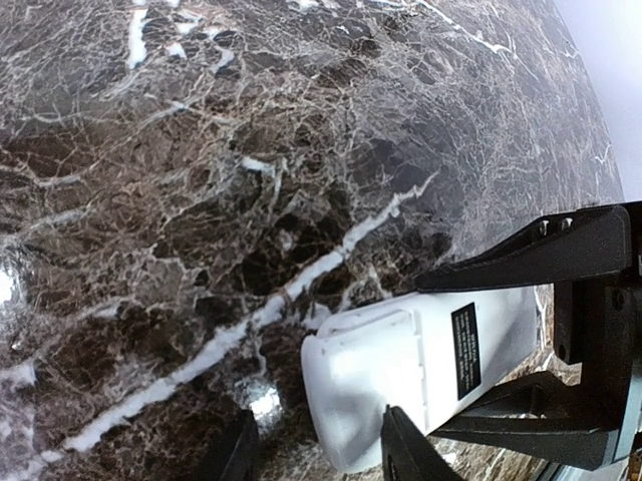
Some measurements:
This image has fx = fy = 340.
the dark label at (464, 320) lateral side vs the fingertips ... right
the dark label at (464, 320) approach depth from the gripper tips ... 37 millimeters
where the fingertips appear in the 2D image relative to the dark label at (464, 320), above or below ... below
